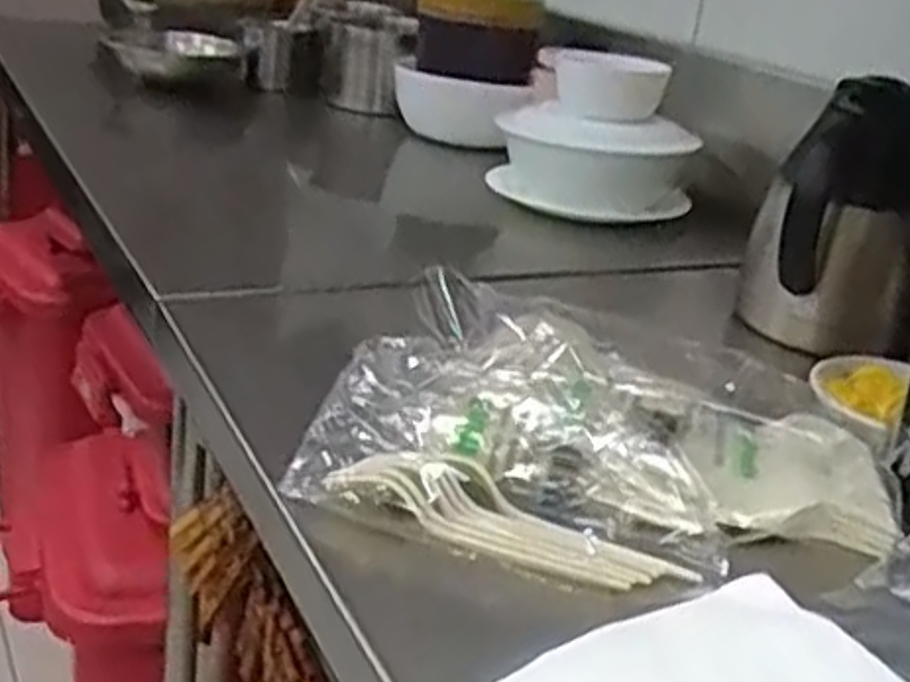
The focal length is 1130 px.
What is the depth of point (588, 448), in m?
0.534
